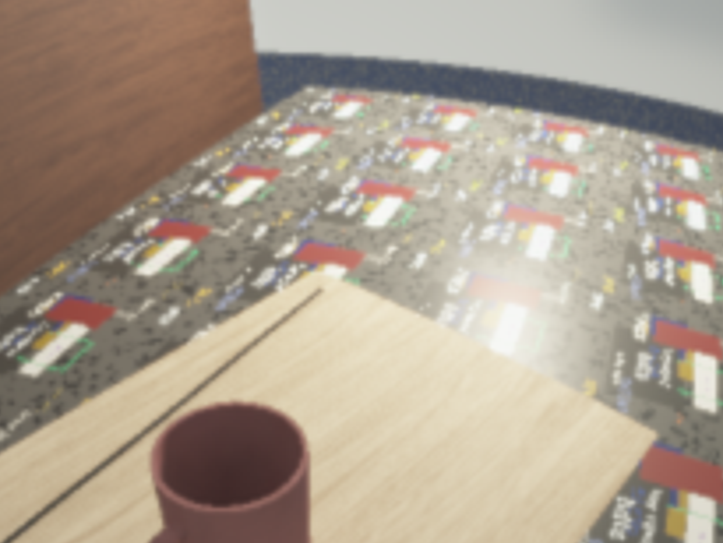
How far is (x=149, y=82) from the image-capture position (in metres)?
1.057

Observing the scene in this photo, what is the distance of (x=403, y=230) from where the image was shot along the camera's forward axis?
2.641ft

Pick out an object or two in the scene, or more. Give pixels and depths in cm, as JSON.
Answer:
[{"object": "mug", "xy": [245, 541], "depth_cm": 32.1}]

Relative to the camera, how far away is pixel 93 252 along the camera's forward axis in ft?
2.534

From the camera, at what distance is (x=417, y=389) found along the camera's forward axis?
0.565 metres

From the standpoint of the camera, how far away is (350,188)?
0.907m

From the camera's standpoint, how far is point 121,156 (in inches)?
40.12

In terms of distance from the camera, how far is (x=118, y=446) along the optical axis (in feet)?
1.638
